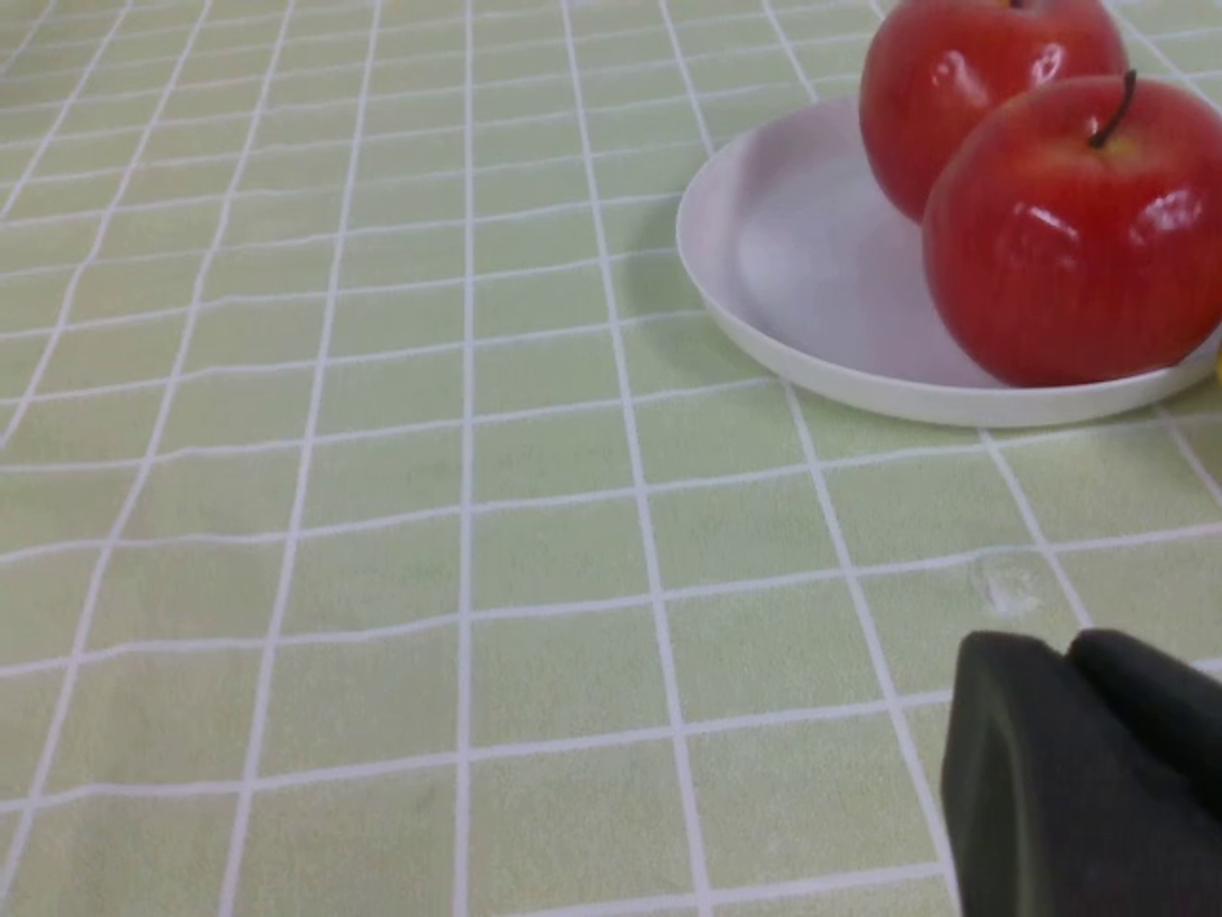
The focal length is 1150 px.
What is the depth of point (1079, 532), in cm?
28.9
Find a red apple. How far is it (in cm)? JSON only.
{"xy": [1072, 234], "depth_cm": 27.9}
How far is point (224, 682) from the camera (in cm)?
28.6
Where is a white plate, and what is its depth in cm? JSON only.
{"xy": [799, 256], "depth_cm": 39.2}
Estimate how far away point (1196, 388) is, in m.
0.323
